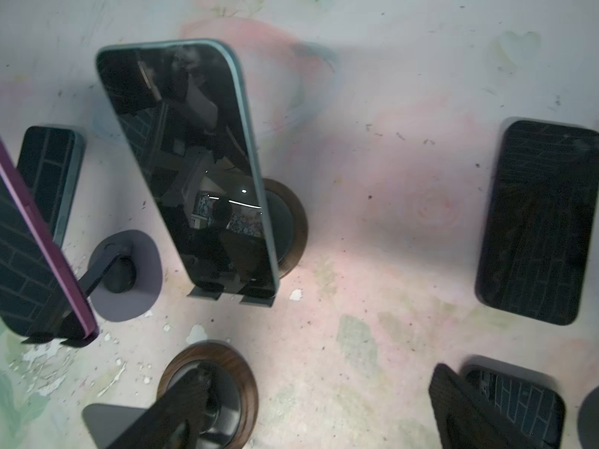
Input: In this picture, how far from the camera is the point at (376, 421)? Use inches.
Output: 7.8 inches
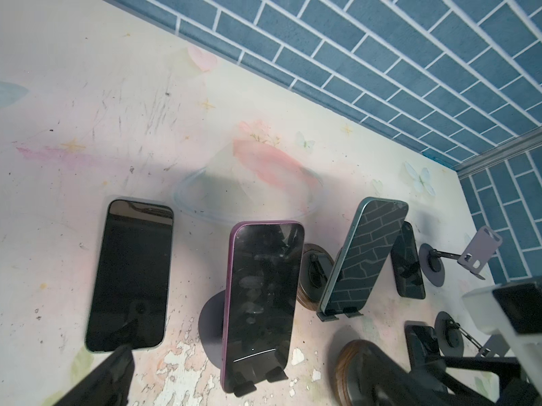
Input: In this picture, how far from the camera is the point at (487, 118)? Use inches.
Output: 25.2 inches
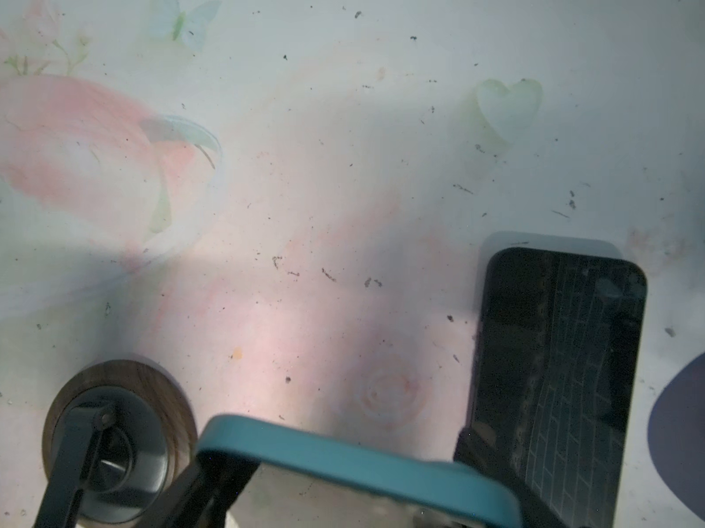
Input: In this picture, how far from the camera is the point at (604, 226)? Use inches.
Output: 6.4 inches
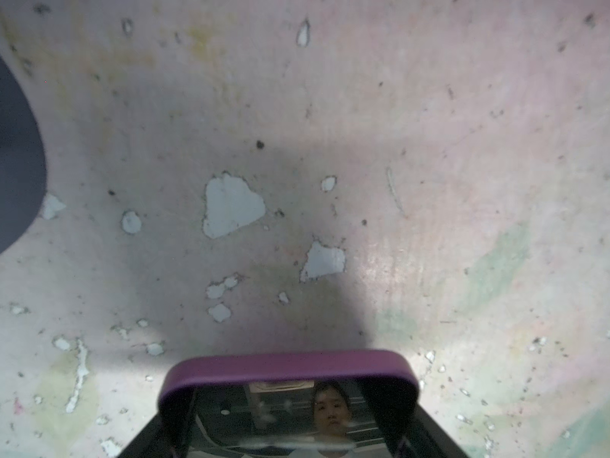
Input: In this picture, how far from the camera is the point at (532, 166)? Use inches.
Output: 3.4 inches
